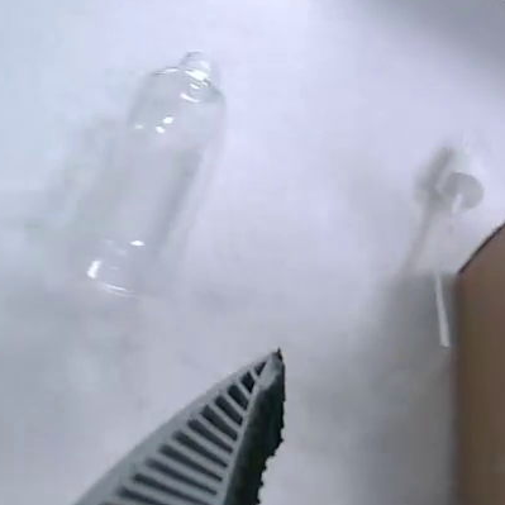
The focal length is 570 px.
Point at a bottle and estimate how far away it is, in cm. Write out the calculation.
Location: (152, 175)
Edges: (109, 151), (199, 194)
Size in pixels = sqrt((199 - 109)**2 + (194 - 151)**2) = 100 px
Physical size ~ 4.3 cm
Depth = focal length * physical size / size in pixels = 570 * 4.3 / 100 = 24.5 cm
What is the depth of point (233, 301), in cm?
23.3
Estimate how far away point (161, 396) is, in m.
0.206
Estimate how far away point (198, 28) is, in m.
0.310
